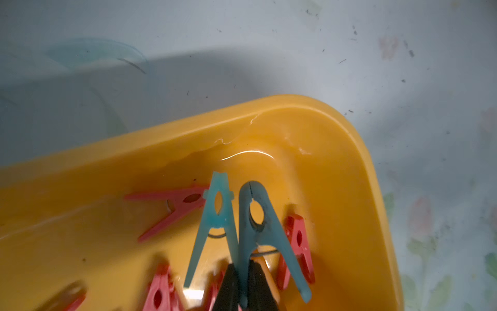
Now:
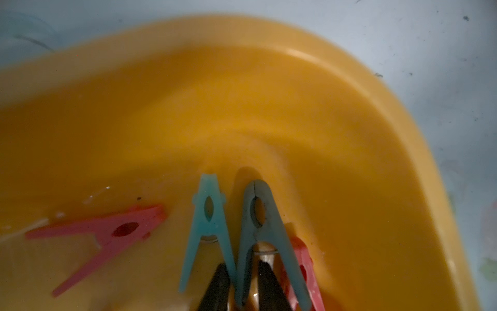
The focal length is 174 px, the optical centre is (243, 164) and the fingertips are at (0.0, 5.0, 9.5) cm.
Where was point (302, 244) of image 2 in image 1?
[300, 217]
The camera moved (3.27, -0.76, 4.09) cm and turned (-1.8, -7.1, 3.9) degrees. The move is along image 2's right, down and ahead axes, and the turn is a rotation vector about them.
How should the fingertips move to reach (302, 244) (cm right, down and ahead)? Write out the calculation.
In image 1: (300, 217)
Lens distortion: small
Corrected for the turn = (300, 217) rotated by (1.8, 7.1, -3.9) degrees = (328, 209)
Shift in y = 209 − 244 = -35 px
Pixels from centre = 209 − 164 = 45 px
Depth = (focal length × move down − pixels from centre × move ahead) ÷ shift = (174 × (-0.76) − 45 × 4.09) ÷ (-35) = (-132.24 − 184.05) ÷ (-35) = -316.29 ÷ (-35) = 9.0 cm
Right of the camera ≈ 3.1 cm
Down from the camera ≈ 3.9 cm
Offset = (right, down, depth) − fingertips = (3.1, 3.9, 9.0) − (0.0, 5.0, 9.5) = (3.1, -1.1, -0.5) cm
If I closed now, would that point be between the fingertips? maybe
